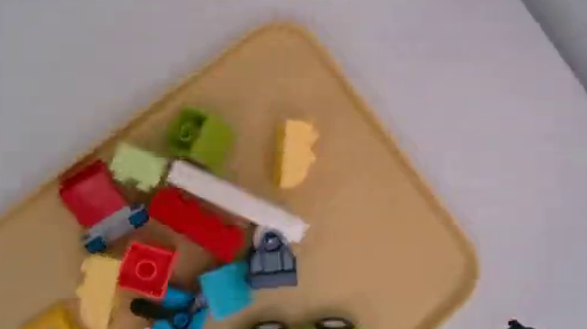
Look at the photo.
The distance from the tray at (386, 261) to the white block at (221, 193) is 145 mm.
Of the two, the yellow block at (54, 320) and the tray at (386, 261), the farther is the tray.
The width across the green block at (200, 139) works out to 44 mm.
